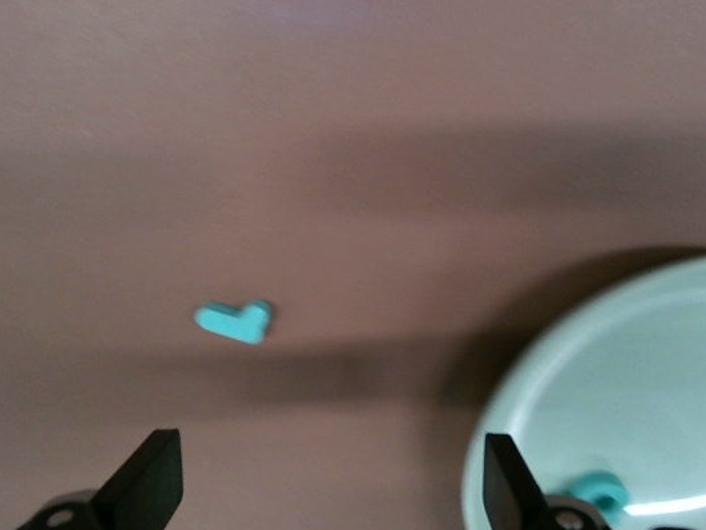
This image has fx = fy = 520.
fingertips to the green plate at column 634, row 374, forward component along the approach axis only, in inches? Approximately 1.9 in.
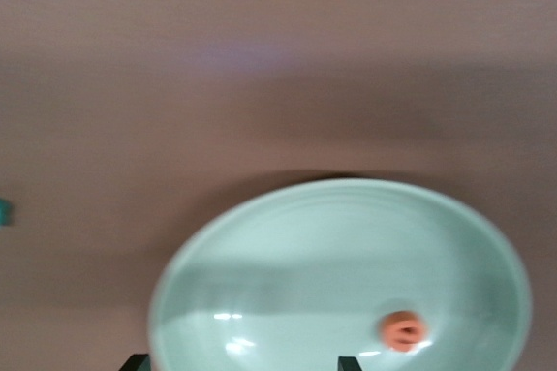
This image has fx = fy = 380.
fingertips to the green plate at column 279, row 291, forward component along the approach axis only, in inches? Approximately 1.9 in.
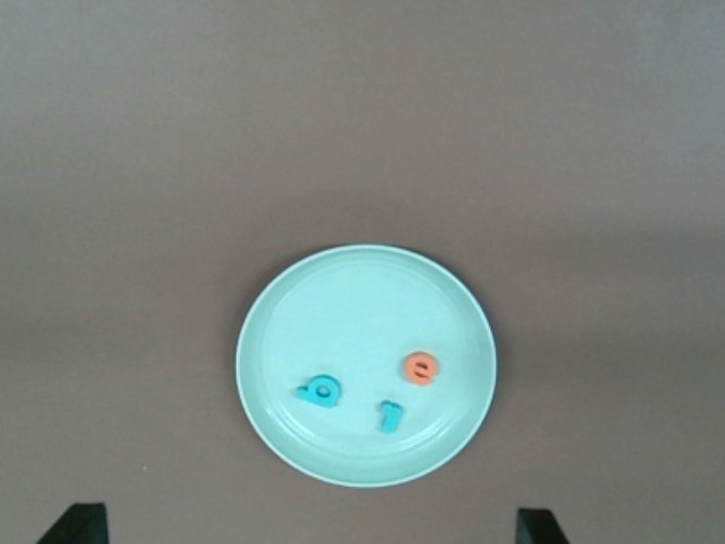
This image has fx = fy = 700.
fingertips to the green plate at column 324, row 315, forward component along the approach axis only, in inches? Approximately 14.7 in.
